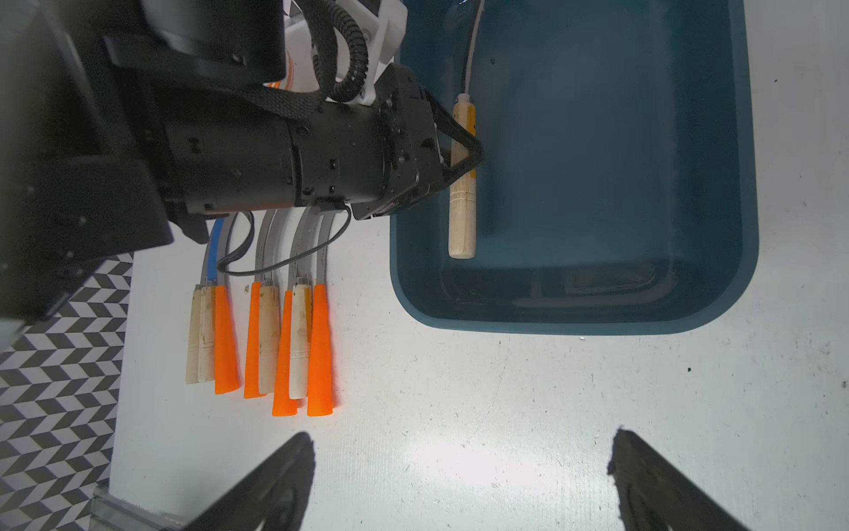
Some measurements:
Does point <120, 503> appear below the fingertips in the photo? Yes
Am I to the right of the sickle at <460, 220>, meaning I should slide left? No
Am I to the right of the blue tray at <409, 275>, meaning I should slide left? Yes
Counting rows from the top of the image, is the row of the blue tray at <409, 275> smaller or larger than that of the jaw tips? Smaller
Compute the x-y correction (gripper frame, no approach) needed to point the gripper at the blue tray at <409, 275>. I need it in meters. Left: 0.029 meters, down: 0.039 meters
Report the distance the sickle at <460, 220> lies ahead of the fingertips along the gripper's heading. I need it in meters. 0.193 meters
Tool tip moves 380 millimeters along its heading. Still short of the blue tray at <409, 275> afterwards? No
